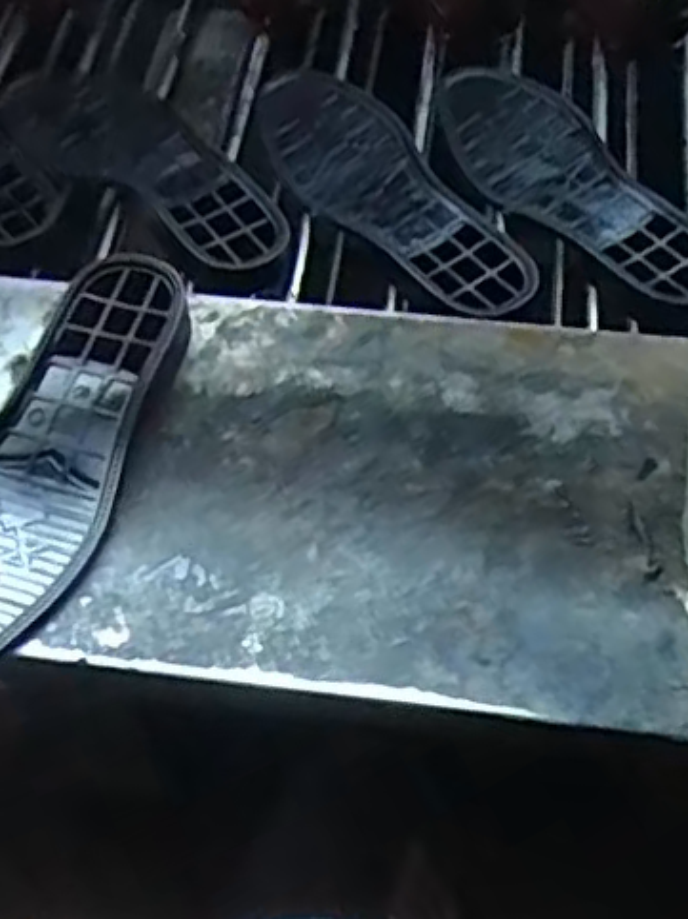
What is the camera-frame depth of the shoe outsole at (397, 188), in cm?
69.2
